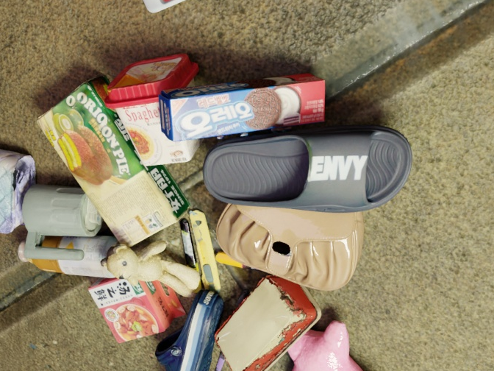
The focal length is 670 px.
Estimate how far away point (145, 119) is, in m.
0.877
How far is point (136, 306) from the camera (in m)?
1.108
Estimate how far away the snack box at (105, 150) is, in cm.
102.0
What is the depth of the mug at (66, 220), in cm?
107.4
